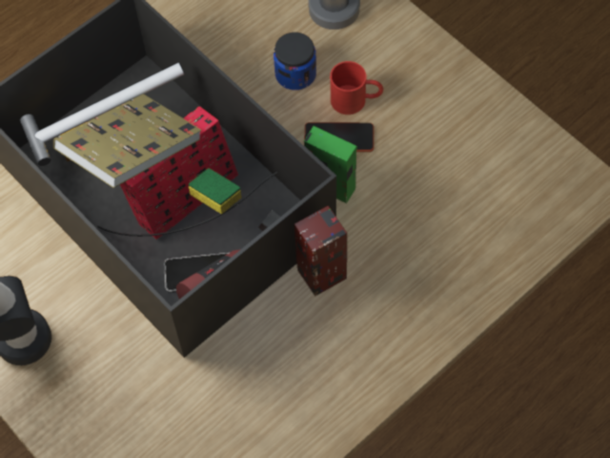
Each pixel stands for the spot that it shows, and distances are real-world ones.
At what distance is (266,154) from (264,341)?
38.4 cm

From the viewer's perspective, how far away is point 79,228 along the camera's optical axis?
7.864 feet

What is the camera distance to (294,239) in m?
2.410

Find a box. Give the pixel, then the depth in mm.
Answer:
(335,159), 2436 mm

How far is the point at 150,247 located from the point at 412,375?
581 mm

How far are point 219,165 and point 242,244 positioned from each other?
164 millimetres

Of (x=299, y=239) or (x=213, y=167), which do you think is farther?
(x=213, y=167)

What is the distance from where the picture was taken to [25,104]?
2553 mm

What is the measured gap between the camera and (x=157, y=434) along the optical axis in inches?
92.53

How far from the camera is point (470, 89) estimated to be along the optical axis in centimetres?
268.9

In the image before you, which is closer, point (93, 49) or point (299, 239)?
point (299, 239)

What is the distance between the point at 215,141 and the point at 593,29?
1.679 m

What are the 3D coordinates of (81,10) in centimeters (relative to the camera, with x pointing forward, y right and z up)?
(382.0, -67.4, 65.7)

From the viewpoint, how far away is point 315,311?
2458 millimetres

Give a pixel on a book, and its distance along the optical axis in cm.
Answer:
[127,140], 237.8 cm

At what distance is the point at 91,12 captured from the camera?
3.816 m

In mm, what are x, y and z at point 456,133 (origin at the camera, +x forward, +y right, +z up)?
(2639, 315, 200)

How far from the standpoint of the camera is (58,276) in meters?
2.507
